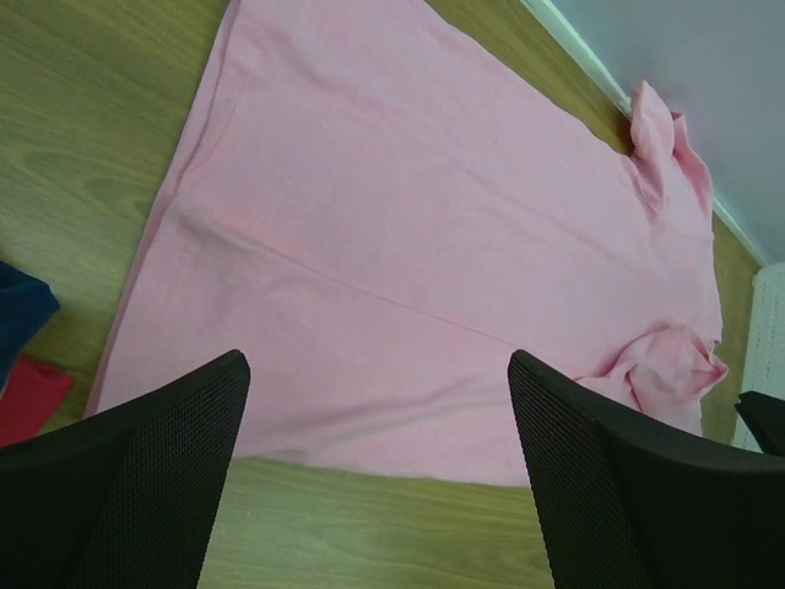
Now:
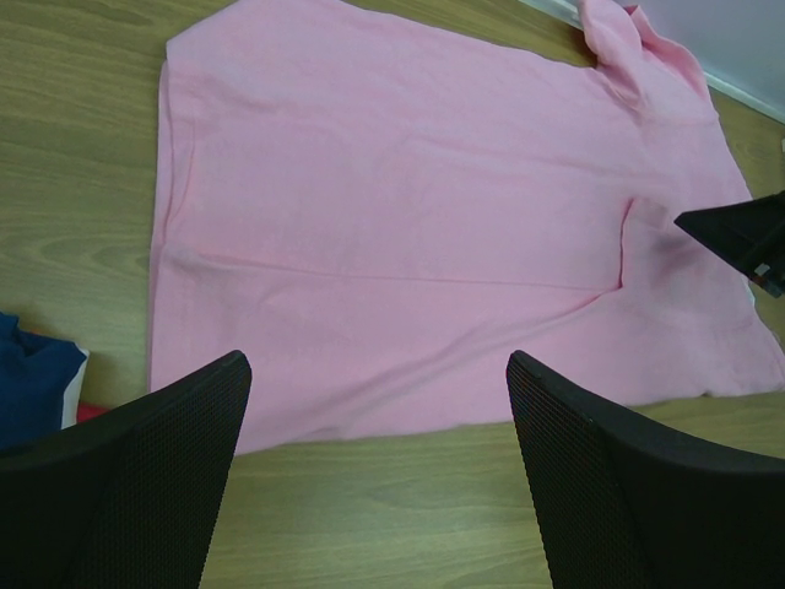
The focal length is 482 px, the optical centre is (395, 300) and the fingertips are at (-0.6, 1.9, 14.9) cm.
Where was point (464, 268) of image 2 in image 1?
[470, 314]
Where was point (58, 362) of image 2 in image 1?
[28, 307]
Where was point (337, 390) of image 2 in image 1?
[315, 411]
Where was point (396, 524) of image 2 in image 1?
[332, 570]
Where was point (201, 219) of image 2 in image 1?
[224, 180]
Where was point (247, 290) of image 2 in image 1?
[253, 275]
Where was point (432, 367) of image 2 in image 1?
[414, 409]
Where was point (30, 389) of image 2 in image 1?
out of view
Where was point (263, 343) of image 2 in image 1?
[252, 338]
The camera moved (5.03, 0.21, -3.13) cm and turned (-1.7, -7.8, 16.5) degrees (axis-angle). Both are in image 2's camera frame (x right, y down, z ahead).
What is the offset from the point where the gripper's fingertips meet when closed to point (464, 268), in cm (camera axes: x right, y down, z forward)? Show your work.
In image 1: (470, 314)
Lens distortion: small
Corrected for the turn = (470, 314) rotated by (1.7, 7.8, -16.5) degrees = (537, 268)
Disparity in x = 537 - 464 = 73 px
Pixels from centre = 537 - 395 = 142 px
Depth = (focal length · move right - pixels from centre · move ahead) / disparity = (482 · 5.03 - 142 · (-3.13)) / 73 = (2424.46 - (-444.46)) / 73 = 2868.92 / 73 = 39.3 cm
Right of the camera = (x - centre x) · depth / focal length = (464 - 395) · 39.3 / 482 = 5.6 cm
Down from the camera = (y - centre y) · depth / focal length = (268 - 300) · 39.3 / 482 = -2.6 cm
Offset = (right, down, depth) - fingertips = (5.6, -2.6, 39.3) - (-0.6, 1.9, 14.9) = (6.2, -4.5, 24.4) cm
If I closed now, would that point be between the fingertips? no
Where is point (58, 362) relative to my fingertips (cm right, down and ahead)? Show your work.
In image 1: (28, 307)
Lens distortion: small
Corrected for the turn = (28, 307) rotated by (1.7, 7.8, -16.5) degrees = (136, 379)
Disparity in x = 136 - 58 = 78 px
Pixels from centre = 136 - 395 = -259 px
Depth = (focal length · move right - pixels from centre · move ahead) / disparity = (482 · 5.03 - (-259) · (-3.13)) / 78 = (2424.46 - 810.67) / 78 = 1613.79 / 78 = 20.7 cm
Right of the camera ≈ -14.7 cm
Down from the camera ≈ 2.7 cm
Offset = (right, down, depth) - fingertips = (-14.7, 2.7, 20.7) - (-0.6, 1.9, 14.9) = (-14.1, 0.8, 5.8) cm
If I closed now, would that point be between the fingertips? no
